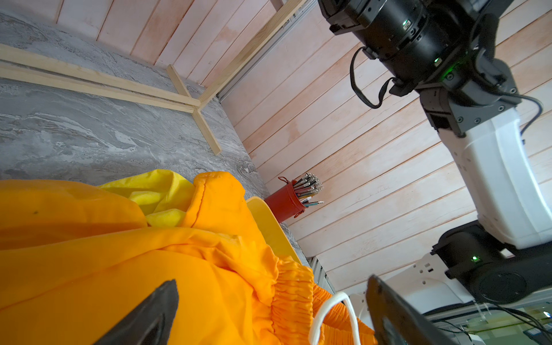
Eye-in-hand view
### Relative to my gripper, is the white drawstring on the left or the right?
Right

